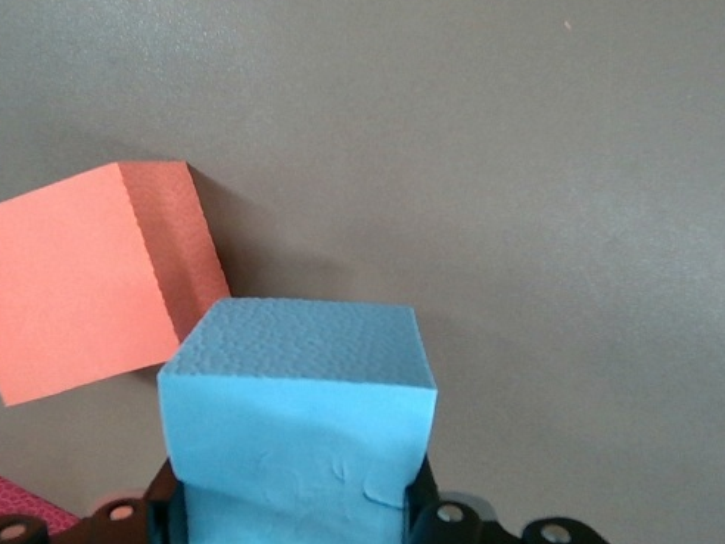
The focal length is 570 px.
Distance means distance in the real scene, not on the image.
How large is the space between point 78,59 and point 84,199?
0.261 ft

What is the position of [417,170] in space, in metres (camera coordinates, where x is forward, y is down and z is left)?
(0.215, -0.038, -0.021)

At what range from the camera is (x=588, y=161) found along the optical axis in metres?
0.21

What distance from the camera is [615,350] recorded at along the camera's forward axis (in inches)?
8.89

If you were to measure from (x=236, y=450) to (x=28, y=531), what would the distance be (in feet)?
0.14

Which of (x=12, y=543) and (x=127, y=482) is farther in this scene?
(x=127, y=482)

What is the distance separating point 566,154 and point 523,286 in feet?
0.17

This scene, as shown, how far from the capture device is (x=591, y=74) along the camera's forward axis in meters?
0.21

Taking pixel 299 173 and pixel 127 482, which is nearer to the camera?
pixel 299 173

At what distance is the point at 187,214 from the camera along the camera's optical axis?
0.20 m

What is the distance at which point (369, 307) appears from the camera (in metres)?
0.16

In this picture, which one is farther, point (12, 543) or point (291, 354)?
point (291, 354)

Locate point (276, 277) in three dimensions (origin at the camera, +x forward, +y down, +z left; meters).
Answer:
(0.223, 0.002, 0.034)

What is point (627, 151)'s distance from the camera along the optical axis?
0.21 m

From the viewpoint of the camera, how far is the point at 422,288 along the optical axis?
22.3 centimetres

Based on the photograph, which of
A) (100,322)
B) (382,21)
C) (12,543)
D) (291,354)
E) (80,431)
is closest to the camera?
(12,543)

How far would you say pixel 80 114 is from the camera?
0.698ft

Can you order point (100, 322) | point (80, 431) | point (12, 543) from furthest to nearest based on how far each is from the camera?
point (80, 431) → point (100, 322) → point (12, 543)

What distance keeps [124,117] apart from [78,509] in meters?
0.17

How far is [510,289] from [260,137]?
0.366 ft

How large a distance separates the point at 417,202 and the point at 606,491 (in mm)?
141

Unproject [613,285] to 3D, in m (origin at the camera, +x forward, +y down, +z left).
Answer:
(0.221, 0.005, -0.096)

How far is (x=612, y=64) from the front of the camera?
207 millimetres
